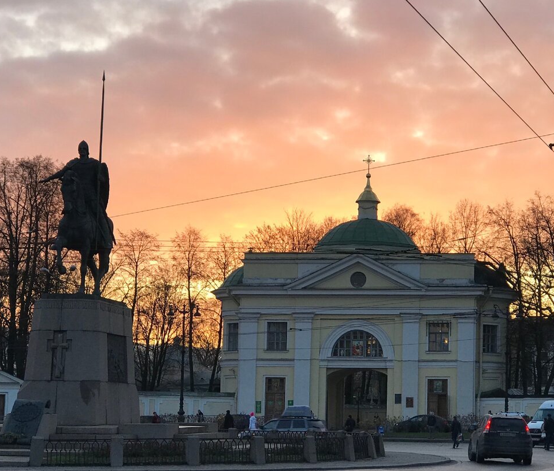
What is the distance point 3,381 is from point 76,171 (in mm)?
30618

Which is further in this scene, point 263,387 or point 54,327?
point 263,387

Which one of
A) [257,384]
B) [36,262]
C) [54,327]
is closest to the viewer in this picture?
[54,327]

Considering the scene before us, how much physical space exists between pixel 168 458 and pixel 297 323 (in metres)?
45.2

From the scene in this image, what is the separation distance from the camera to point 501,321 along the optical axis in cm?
7394

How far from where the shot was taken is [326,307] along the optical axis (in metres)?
71.7

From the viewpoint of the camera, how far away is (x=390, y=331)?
7118cm

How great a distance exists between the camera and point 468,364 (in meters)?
70.3

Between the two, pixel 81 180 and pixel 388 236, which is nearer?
pixel 81 180

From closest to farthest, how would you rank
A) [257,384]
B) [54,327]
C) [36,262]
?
[54,327]
[36,262]
[257,384]

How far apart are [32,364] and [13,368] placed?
38.5 meters

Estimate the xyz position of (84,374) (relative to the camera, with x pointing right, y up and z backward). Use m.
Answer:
(-4.61, -3.33, -27.98)

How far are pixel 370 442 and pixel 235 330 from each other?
4270 cm

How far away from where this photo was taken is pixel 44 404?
27.3 meters

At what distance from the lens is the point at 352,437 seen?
3145 cm

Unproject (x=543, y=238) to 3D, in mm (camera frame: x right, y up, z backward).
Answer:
(15852, -172, -69280)

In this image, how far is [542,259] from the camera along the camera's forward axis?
6879cm

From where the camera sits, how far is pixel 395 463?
100.0 ft

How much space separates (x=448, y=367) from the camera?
70.7m

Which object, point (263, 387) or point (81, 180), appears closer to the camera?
point (81, 180)

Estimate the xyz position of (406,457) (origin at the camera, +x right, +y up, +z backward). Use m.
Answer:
(3.80, -6.51, -34.27)

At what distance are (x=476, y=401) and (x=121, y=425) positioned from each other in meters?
44.4

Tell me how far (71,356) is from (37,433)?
7.30 ft
